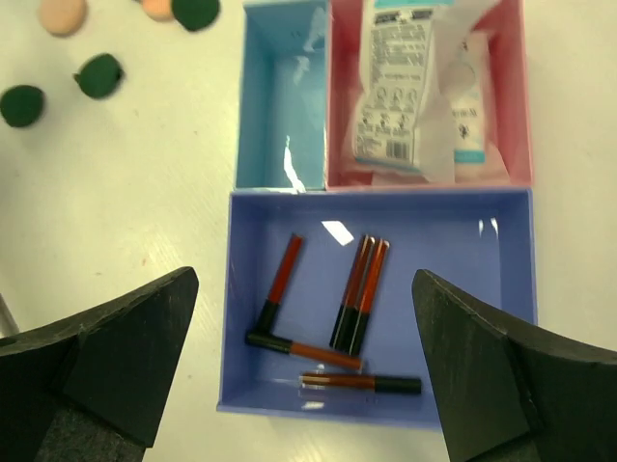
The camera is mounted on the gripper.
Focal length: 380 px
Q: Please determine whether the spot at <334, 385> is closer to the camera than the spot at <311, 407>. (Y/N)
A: N
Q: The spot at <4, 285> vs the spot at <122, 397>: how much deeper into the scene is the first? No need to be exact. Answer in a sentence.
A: Subtracting the depth of the spot at <122, 397> from that of the spot at <4, 285> gives 323 millimeters.
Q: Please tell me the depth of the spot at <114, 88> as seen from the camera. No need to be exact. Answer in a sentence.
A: Looking through the camera, the spot at <114, 88> is about 424 millimeters away.
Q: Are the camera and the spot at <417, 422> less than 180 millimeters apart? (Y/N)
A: N
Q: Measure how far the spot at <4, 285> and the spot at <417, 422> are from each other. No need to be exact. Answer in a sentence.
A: Going straight from the spot at <4, 285> to the spot at <417, 422> covers 445 millimeters.
